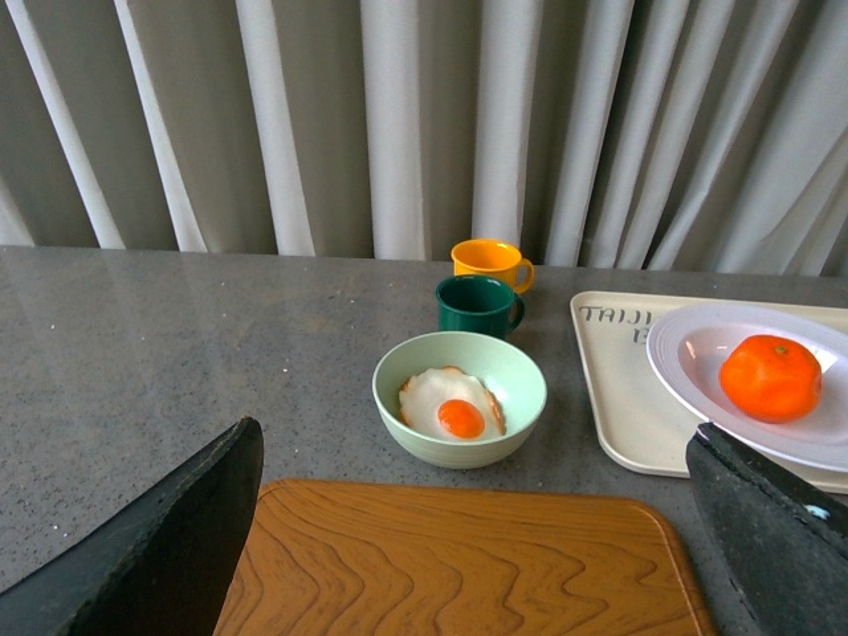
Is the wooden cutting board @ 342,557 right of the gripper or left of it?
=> left
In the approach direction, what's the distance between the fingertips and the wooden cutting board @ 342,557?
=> 12.7 cm
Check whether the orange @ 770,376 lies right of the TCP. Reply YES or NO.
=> YES
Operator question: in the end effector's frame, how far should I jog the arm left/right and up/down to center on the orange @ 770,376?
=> 26.5 cm right, then 17.2 cm down
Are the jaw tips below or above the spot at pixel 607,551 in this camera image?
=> above
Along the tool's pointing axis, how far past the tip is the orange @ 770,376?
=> 25.9 cm
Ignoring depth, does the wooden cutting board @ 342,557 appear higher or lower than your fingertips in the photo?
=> lower
